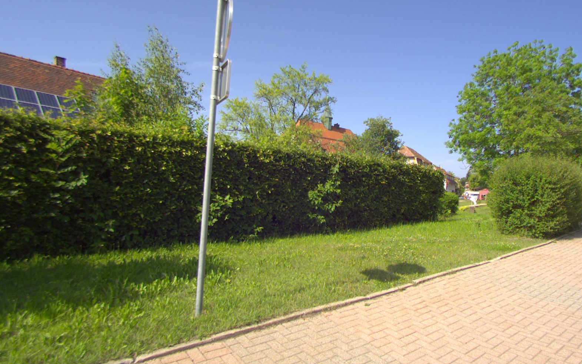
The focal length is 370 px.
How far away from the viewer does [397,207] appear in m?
12.5

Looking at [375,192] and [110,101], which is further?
[375,192]

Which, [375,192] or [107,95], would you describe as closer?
[107,95]

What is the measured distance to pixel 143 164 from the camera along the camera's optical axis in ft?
22.5

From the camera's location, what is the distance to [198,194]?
7503 mm

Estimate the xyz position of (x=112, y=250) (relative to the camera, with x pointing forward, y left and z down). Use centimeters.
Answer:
(659, 312, 115)

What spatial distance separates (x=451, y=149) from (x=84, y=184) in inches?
906

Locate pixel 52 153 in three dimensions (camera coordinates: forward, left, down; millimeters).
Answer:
(5994, 3737, -426)

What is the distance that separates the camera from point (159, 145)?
22.7 feet

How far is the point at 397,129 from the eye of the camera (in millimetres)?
28190

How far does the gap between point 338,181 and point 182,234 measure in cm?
431

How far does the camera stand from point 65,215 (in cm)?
610

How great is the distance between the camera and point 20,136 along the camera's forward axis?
5.75 m

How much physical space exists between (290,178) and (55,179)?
4825 mm

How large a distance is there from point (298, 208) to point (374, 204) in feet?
10.8

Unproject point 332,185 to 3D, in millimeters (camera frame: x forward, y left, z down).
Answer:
(9898, -1124, 79)

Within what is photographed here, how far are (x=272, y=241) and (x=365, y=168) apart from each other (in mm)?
4520

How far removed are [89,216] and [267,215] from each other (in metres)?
3.76

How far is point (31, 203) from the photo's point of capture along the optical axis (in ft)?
19.1

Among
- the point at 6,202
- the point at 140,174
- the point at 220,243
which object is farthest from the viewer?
the point at 220,243

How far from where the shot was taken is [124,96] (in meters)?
9.81

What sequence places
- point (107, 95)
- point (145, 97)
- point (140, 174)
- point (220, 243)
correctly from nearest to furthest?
point (140, 174)
point (220, 243)
point (107, 95)
point (145, 97)

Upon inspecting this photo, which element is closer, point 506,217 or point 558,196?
point 558,196
